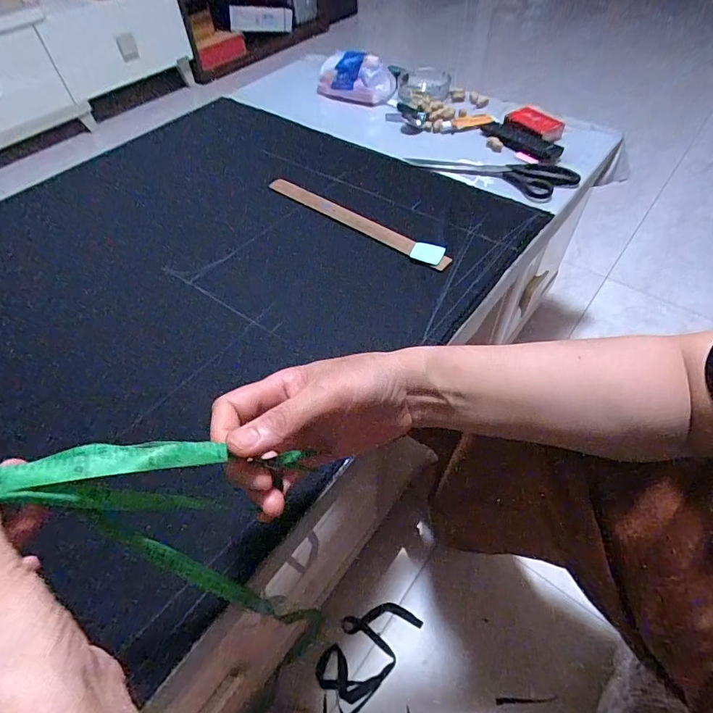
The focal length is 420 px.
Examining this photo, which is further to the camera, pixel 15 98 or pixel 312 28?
pixel 312 28

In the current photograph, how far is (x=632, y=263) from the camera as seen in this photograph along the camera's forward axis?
1.216m

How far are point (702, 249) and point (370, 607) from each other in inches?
54.60

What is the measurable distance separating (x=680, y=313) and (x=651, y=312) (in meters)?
0.064

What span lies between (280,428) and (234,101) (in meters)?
0.859

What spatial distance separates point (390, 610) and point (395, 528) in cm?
12.4

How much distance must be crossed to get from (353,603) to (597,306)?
940mm

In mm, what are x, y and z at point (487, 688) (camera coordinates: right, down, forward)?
(195, 495, 629)

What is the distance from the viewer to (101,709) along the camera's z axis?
0.158 m

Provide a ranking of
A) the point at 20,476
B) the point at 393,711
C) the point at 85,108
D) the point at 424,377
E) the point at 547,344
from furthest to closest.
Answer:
the point at 85,108 → the point at 393,711 → the point at 547,344 → the point at 424,377 → the point at 20,476

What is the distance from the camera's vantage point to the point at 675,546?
13.43 inches

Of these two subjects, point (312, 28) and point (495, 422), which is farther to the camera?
point (312, 28)

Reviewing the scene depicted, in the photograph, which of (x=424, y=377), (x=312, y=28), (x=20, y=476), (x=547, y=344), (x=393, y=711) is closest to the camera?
(x=20, y=476)

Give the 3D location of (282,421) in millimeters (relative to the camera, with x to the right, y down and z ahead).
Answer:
(-43, 38, 244)

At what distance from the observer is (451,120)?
766mm

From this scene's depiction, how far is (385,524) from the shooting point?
731 mm

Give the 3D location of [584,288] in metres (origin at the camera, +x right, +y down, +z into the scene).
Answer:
(0.620, -0.186, 1.150)

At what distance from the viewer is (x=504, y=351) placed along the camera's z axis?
1.058 feet

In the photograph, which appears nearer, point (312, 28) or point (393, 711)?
point (393, 711)

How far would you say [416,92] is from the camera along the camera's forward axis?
2.558 ft

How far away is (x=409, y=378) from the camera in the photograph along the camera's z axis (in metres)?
0.284

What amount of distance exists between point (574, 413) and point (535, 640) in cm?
54.7

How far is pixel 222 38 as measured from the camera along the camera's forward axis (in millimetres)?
1931
